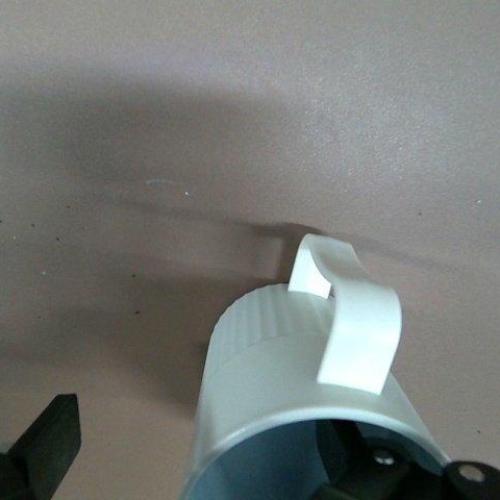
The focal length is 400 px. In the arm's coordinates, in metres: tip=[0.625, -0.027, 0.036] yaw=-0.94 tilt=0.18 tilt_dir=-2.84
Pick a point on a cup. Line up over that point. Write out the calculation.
Cup: pixel (276, 354)
Where the gripper would land: (208, 343)
Error right in the picture ≈ 0.029 m
Error up in the picture ≈ 0.035 m, after correcting for the viewing angle (in raw pixels, the point is below the landing spot)
Picture right, in the arm's axes = (cos(yaw), sin(yaw)) = (cos(-0.94), sin(-0.94)) = (0.590, -0.808)
Picture up, in the arm's axes = (-sin(yaw), cos(yaw)) = (0.808, 0.590)
Move = error right × picture right + error up × picture up = 0.029 × (0.590, -0.808) + 0.035 × (0.808, 0.590) = (0.045, -0.003) m
New position = tip + move = (0.625, -0.027) + (0.045, -0.003) = (0.670, -0.030) m
Distance to move = √(0.045² + (-0.003)²) = 0.045 m
Already lined up (within 0.02 m)? 0.045 ≥ 0.02, so no
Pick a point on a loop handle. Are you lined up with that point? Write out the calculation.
Loop handle: pixel (357, 323)
Where the gripper would land: (208, 343)
Error right in the picture ≈ 0.048 m
Error up in the picture ≈ 0.055 m
Picture right, in the arm's axes = (cos(yaw), sin(yaw)) = (cos(-0.94), sin(-0.94)) = (0.590, -0.808)
Picture up, in the arm's axes = (-sin(yaw), cos(yaw)) = (0.808, 0.590)
Move = error right × picture right + error up × picture up = 0.048 × (0.590, -0.808) + 0.055 × (0.808, 0.590) = (0.073, -0.006) m
New position = tip + move = (0.625, -0.027) + (0.073, -0.006) = (0.698, -0.033) m
Distance to move = √(0.073² + (-0.006)²) = 0.073 m
Lined up (within 0.02 m)? 0.073 ≥ 0.02, so no
